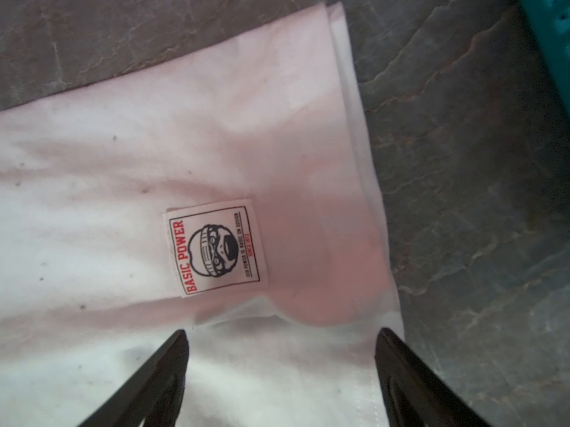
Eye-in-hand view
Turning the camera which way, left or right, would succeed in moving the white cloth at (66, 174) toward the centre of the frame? Left.
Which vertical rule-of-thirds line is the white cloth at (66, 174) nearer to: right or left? Left.
